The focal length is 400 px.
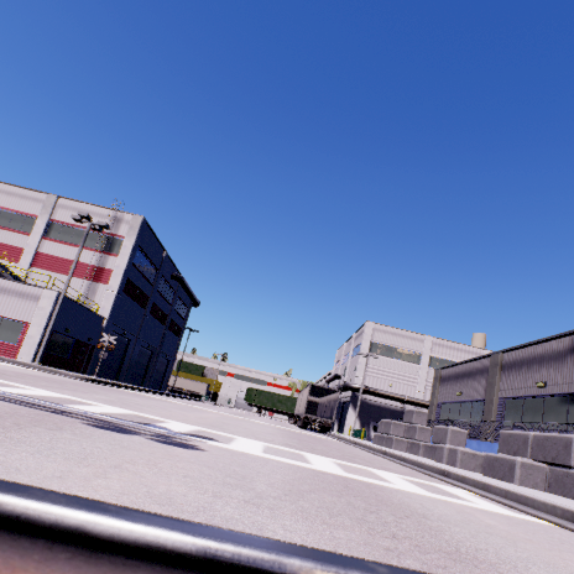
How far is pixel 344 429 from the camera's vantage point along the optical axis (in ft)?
156

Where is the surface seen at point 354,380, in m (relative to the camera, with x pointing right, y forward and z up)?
(8.69, 49.62, -12.30)

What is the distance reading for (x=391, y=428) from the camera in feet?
82.4

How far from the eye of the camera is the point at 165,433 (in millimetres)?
5689

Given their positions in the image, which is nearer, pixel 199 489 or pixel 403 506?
pixel 199 489

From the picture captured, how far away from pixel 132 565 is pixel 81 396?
10.2 metres

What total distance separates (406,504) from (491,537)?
101cm

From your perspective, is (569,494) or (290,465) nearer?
(290,465)

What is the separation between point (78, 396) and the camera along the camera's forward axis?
30.1 feet

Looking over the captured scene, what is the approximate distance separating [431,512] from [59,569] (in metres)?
4.48

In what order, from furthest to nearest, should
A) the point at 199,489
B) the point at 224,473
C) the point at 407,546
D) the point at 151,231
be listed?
the point at 151,231 → the point at 224,473 → the point at 199,489 → the point at 407,546

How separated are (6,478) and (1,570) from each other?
1.85m

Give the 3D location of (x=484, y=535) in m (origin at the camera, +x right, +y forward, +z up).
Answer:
(1.87, 3.46, -2.36)

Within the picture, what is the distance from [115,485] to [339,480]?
136 inches

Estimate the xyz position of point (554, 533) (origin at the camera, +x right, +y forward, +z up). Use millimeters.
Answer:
(3420, 4650, -3165)

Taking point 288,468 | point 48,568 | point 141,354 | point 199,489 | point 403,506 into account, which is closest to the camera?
point 48,568

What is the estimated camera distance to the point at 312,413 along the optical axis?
47.4 m

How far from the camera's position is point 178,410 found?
14.4 metres

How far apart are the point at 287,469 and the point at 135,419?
10.5ft

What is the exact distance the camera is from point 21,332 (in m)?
26.0

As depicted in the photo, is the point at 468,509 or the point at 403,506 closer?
the point at 403,506

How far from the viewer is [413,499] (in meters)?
4.83

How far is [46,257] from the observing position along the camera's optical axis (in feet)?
118
